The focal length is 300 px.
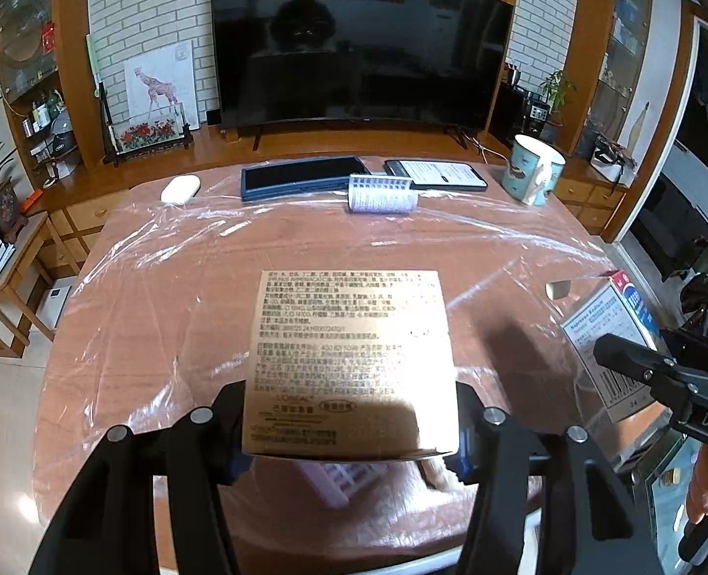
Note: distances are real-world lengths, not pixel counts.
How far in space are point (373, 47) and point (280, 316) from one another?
1279mm

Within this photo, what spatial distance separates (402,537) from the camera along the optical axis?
138mm

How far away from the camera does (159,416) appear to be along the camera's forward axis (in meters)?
0.169

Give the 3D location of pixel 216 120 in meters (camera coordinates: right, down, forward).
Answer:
(-0.729, -0.894, 1.310)

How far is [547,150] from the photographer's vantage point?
1.164 ft

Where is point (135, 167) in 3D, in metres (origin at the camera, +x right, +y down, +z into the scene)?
(-0.987, -0.546, 1.022)

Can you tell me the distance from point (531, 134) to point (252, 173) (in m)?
1.606

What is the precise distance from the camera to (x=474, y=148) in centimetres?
128.0

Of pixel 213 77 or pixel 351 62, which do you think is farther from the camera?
pixel 213 77

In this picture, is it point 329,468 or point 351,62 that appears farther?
point 351,62

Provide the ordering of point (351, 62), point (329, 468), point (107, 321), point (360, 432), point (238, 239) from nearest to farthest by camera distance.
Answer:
1. point (360, 432)
2. point (329, 468)
3. point (107, 321)
4. point (238, 239)
5. point (351, 62)

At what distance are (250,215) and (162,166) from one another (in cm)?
107.2

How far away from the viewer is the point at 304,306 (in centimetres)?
8.6

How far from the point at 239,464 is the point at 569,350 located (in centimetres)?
29.0

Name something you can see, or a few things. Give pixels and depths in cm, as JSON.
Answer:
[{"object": "mug", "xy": [535, 170], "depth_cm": 34.3}, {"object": "round table", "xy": [349, 241], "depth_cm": 29.8}, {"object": "phone", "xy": [437, 175], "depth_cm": 38.9}, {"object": "dark tablet", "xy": [305, 175], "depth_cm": 34.1}]

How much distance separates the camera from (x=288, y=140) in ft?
3.750

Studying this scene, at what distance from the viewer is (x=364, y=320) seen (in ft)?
0.278

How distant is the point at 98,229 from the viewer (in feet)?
3.466
